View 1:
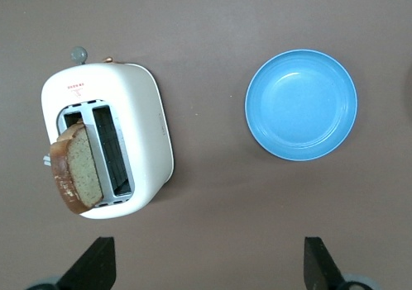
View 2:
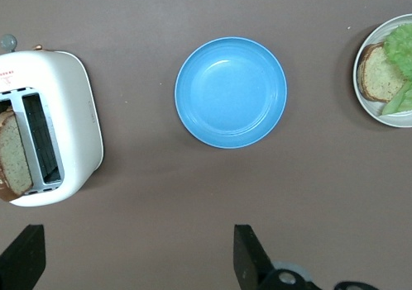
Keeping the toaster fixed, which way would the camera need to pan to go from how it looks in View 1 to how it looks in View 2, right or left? Right
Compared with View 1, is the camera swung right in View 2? Yes
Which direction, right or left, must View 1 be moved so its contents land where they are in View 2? Left
